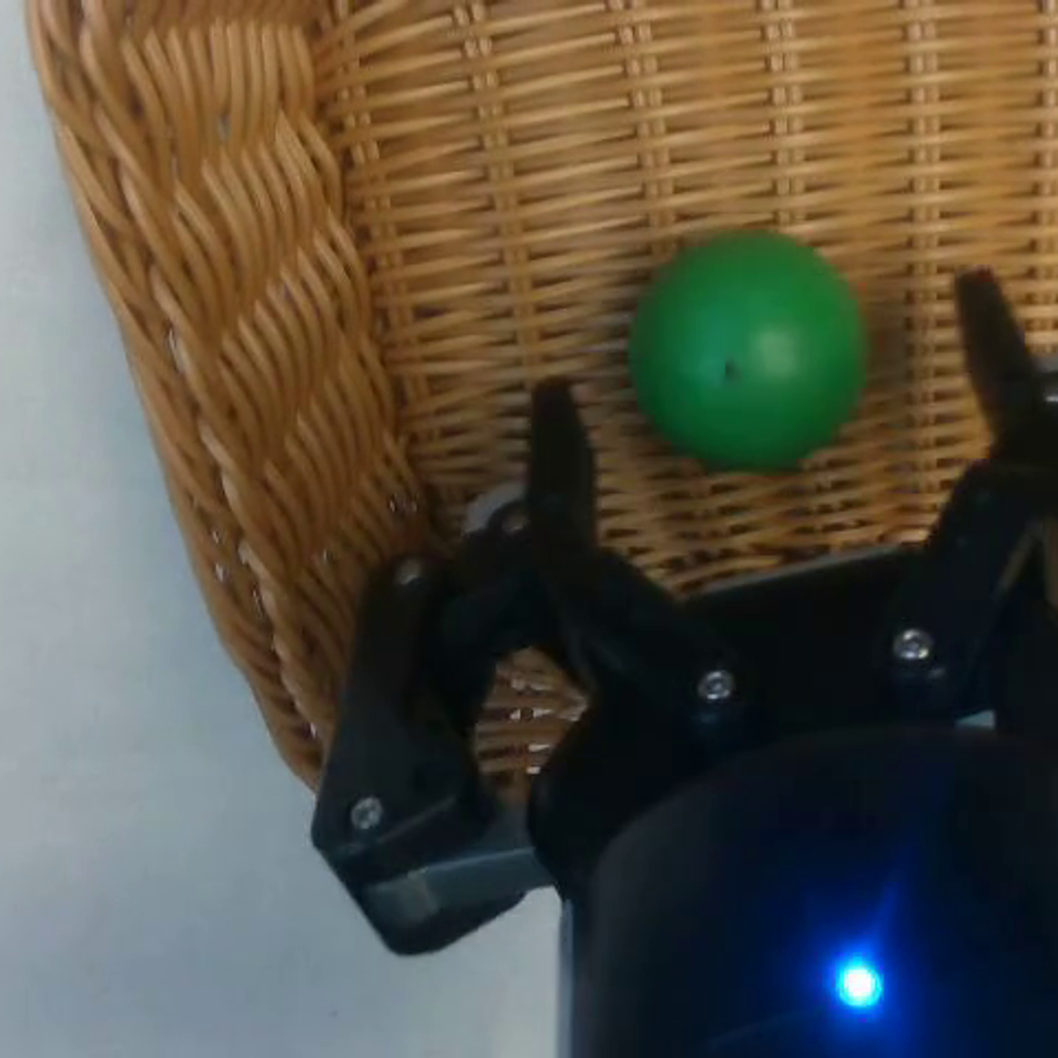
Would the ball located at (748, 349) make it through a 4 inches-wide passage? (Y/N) Y
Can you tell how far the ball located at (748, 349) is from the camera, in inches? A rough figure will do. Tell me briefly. 10 inches.
